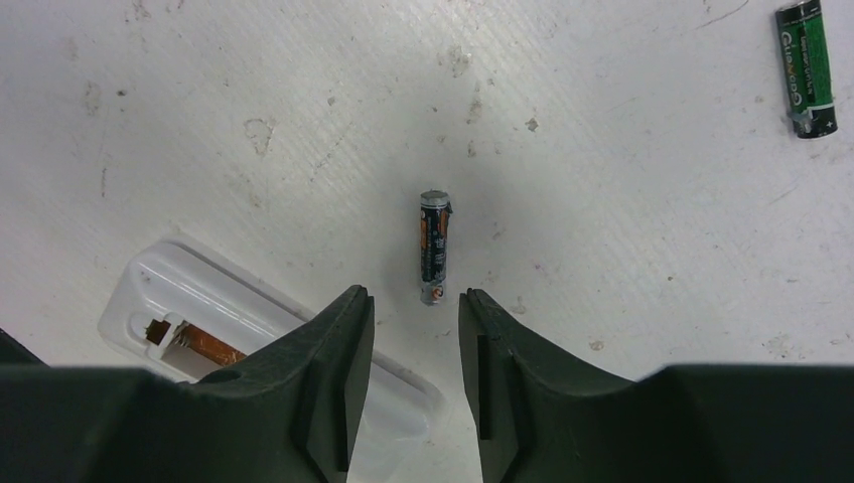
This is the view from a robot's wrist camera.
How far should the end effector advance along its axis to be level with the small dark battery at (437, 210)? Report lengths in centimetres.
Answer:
2.4 cm
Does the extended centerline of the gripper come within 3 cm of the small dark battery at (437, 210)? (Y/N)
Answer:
Y
